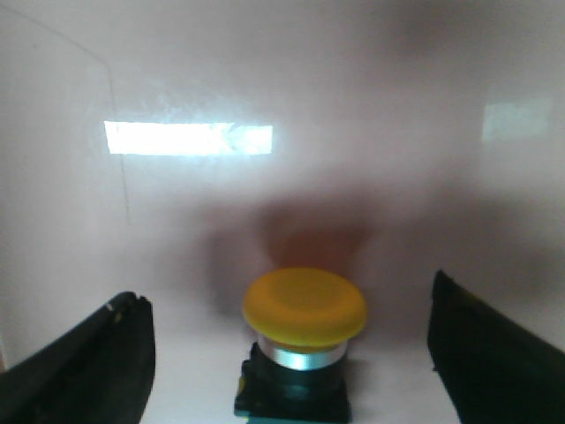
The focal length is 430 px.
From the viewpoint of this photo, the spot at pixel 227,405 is 17 centimetres away.
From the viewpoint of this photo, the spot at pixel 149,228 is 16 centimetres away.
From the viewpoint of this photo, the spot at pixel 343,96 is 14 centimetres away.
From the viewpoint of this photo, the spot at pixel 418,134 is 15 centimetres away.
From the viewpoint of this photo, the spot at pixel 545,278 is 16 centimetres away.
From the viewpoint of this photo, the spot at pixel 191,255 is 16 centimetres away.
